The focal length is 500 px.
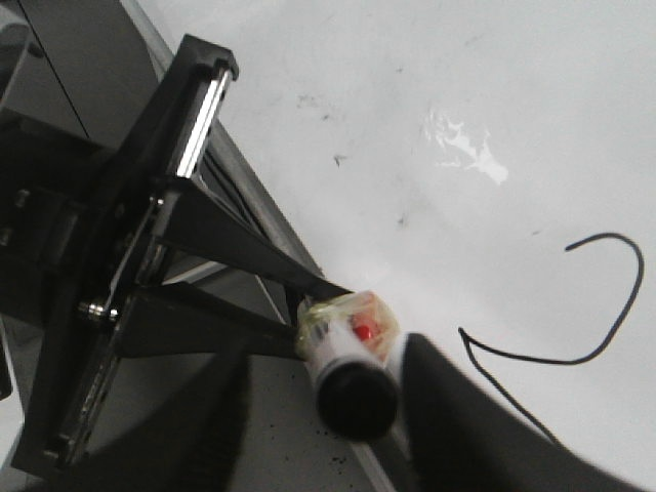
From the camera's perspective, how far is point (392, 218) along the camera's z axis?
309mm

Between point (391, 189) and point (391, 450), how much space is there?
0.15 meters

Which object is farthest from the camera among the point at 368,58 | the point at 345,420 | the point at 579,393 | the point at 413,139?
the point at 368,58

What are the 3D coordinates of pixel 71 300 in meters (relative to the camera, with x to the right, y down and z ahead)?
(-0.081, 0.020, 0.157)

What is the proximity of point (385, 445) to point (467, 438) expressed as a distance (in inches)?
9.52

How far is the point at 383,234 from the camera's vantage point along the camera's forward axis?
1.024 feet

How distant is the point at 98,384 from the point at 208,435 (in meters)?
0.12

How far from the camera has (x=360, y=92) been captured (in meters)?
0.34

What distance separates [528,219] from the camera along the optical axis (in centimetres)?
25.4

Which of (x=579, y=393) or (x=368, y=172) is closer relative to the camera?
(x=579, y=393)

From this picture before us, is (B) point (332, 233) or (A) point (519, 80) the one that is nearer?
(A) point (519, 80)

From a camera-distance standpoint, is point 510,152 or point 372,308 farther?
point 510,152

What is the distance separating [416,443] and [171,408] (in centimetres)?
4.9

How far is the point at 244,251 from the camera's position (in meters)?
0.18

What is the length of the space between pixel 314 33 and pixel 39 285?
0.29 metres

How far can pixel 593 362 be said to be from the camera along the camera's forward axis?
227mm

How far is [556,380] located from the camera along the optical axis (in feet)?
0.78

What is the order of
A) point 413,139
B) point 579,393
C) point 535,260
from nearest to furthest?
point 579,393 < point 535,260 < point 413,139

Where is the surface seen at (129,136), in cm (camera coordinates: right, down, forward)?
(-6.6, -3.2, 16.5)

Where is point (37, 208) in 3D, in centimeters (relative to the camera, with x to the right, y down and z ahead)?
(-8.9, -0.8, 15.4)

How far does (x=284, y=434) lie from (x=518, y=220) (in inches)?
41.57

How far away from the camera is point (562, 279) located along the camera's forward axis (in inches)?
9.47

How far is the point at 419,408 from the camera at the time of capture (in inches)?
3.87
